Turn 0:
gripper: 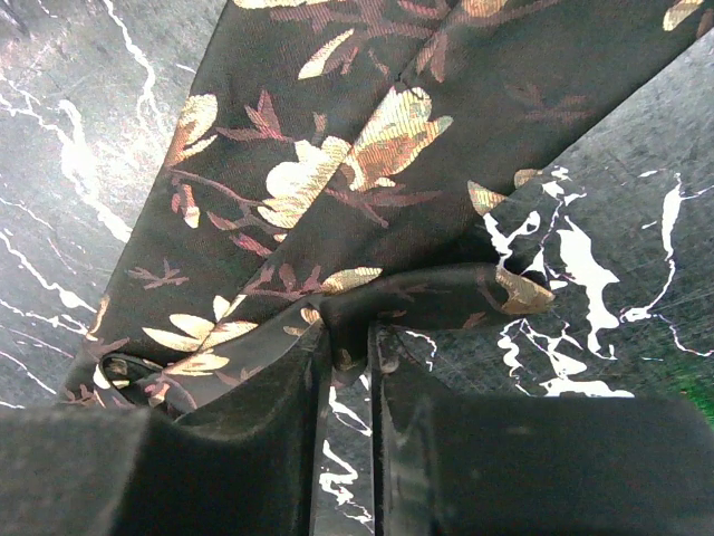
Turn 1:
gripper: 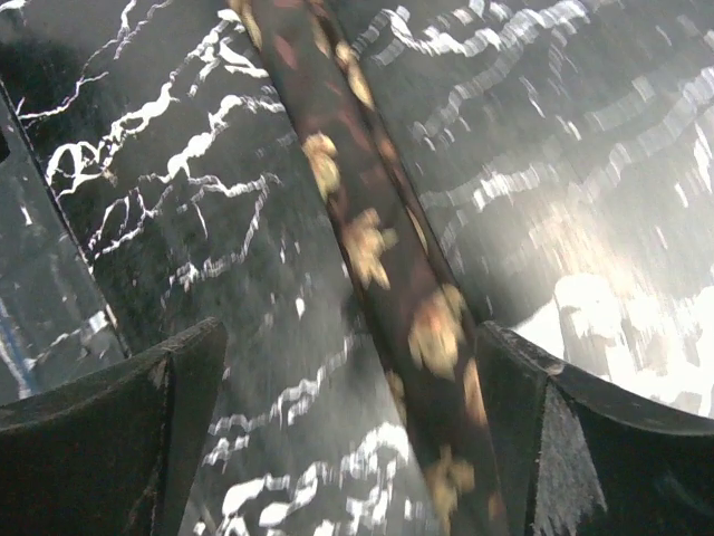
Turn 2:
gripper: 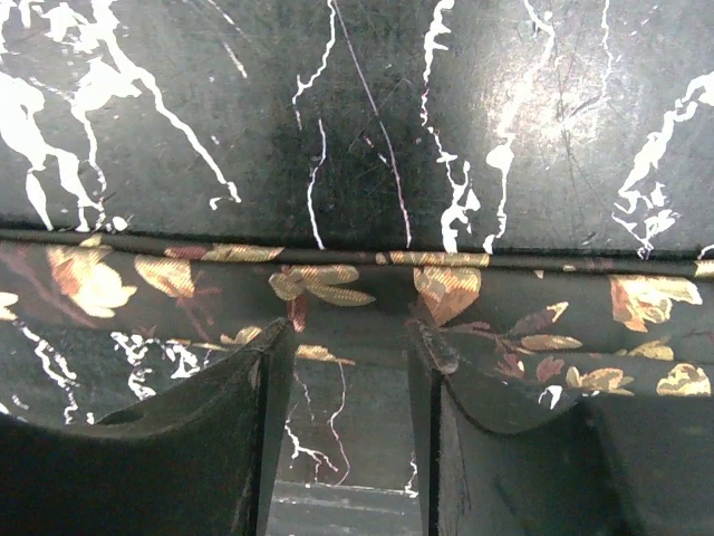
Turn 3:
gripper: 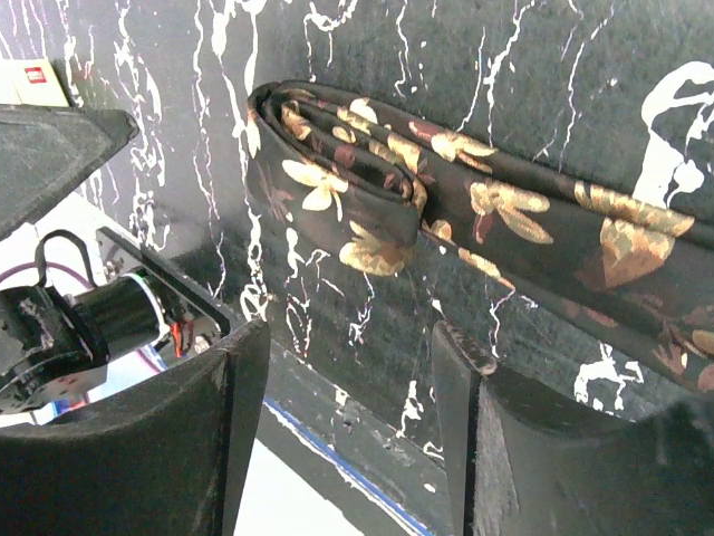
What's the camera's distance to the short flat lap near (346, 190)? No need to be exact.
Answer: Roughly 17 centimeters.
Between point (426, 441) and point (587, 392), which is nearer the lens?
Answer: Point (587, 392).
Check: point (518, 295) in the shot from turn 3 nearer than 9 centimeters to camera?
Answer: No.
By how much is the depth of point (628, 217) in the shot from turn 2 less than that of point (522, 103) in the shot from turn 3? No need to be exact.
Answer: 2 centimeters.
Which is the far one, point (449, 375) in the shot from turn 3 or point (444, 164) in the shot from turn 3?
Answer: Point (444, 164) in the shot from turn 3.
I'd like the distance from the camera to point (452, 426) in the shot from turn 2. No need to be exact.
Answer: Roughly 7 centimeters.
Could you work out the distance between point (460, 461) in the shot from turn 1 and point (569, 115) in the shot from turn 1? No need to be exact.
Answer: Roughly 15 centimeters.
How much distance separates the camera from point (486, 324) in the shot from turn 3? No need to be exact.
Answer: Roughly 21 centimeters.
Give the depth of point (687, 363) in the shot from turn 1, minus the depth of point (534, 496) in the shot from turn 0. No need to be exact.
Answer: 15 centimeters.
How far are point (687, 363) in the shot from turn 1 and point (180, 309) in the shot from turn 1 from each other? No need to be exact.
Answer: Roughly 23 centimeters.
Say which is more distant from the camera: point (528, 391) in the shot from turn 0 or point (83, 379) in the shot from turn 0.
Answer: Point (83, 379) in the shot from turn 0.
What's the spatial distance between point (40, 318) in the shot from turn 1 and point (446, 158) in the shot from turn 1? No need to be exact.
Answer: Roughly 24 centimeters.
